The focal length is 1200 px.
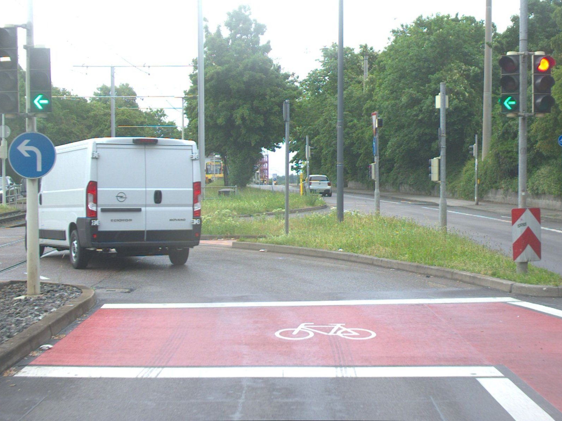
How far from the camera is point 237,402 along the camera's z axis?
27.2 ft

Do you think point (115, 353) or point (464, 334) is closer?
point (115, 353)

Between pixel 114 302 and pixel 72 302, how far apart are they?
787 mm

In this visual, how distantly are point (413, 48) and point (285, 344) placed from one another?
2595 inches

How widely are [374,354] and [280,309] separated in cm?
363

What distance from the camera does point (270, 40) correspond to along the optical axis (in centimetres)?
7335

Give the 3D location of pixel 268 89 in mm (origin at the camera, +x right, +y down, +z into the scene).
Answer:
(-726, -7161, 71444)

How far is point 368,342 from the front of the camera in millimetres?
11406

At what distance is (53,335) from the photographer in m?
11.2

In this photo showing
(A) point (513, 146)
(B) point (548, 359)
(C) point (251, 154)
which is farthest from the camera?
(C) point (251, 154)

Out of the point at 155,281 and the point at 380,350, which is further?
the point at 155,281

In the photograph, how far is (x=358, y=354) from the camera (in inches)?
423

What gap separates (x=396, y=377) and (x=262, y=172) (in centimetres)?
6419

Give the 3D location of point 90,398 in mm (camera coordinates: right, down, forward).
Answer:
(-1332, 1306, 8440)

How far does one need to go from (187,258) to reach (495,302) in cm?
762

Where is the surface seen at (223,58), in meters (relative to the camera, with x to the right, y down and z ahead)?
(-3.47, -9.18, 73.08)

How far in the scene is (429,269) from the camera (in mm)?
18850

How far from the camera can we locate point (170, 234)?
20092 mm

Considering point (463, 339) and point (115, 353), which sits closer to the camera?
point (115, 353)

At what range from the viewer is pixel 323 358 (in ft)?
34.5

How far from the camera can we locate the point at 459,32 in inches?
2925

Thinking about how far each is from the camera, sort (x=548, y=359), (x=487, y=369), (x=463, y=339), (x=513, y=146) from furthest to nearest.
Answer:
(x=513, y=146) → (x=463, y=339) → (x=548, y=359) → (x=487, y=369)

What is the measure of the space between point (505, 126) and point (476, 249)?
4120 centimetres
